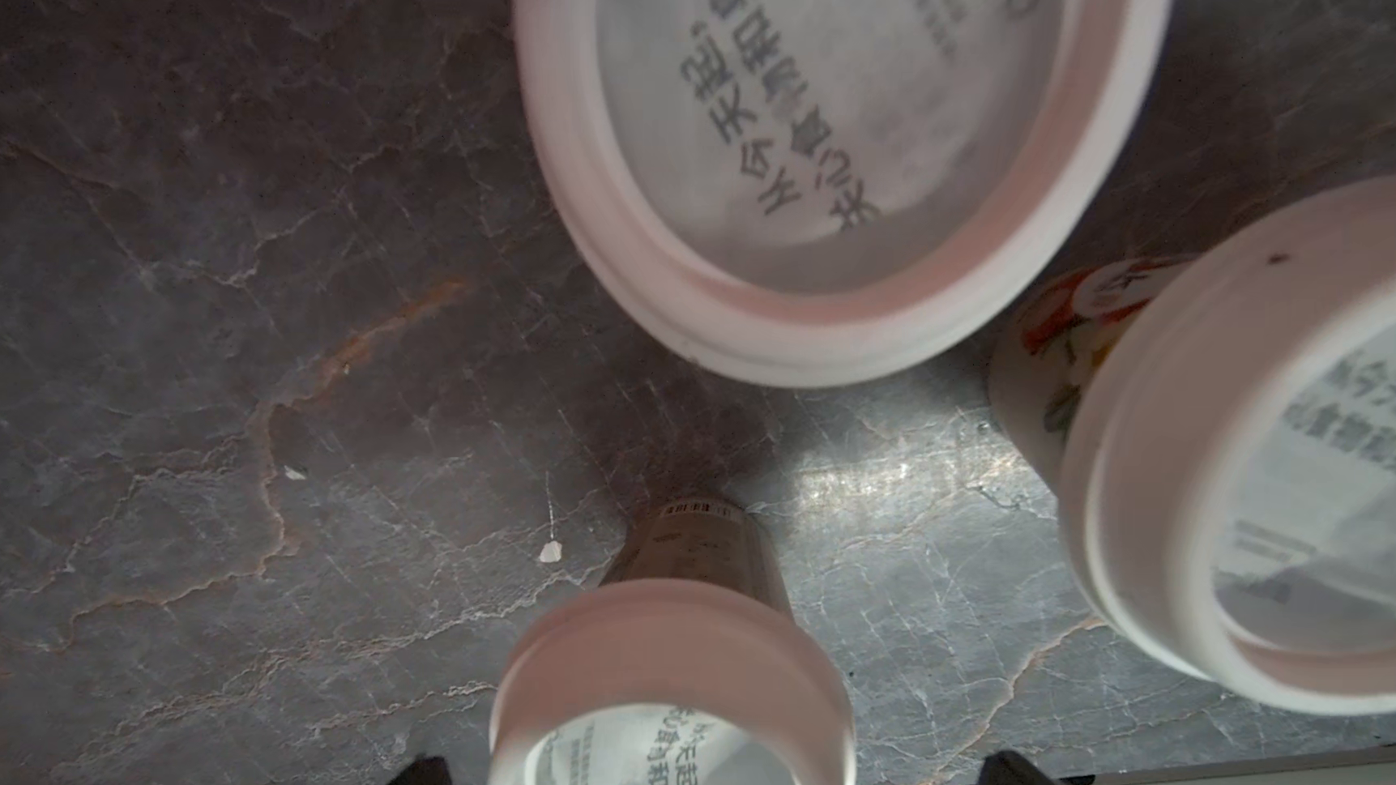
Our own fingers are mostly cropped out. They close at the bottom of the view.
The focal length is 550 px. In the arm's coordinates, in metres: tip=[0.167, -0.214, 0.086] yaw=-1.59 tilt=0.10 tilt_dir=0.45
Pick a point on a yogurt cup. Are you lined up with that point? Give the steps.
Yogurt cup: at (1247, 403)
Where the gripper would land: (718, 740)
Error right in the picture ~ 0.065 m
Error up in the picture ~ 0.064 m
Picture right, in the arm's axes = (cos(yaw), sin(yaw)) = (cos(-1.59), sin(-1.59)) = (-0.019, -1.000)
Picture up, in the arm's axes = (-sin(yaw), cos(yaw)) = (1.000, -0.019)
Move = error right * picture right + error up * picture up = 0.065 * (-0.019, -1.000) + 0.064 * (1.000, -0.019) = (0.063, -0.066) m
New position = tip + move = (0.167, -0.214) + (0.063, -0.066) = (0.230, -0.280) m
Length of the move = sqrt(0.063**2 + (-0.066)**2) = 0.091 m
Lined up (within 0.02 m)? 0.091 >= 0.02, so no
